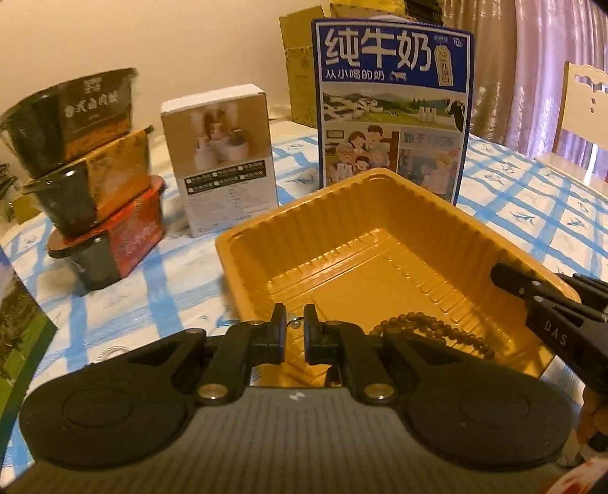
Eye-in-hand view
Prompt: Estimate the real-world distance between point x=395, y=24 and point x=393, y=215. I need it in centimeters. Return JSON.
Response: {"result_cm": 25.0}

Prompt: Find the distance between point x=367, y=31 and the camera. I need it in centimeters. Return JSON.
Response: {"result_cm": 28.1}

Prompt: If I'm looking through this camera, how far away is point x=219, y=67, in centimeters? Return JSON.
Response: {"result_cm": 93.3}

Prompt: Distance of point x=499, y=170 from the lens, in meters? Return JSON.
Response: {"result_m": 0.522}

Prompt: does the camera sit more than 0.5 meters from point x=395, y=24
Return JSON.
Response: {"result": false}

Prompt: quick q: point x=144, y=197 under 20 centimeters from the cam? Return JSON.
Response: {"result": false}

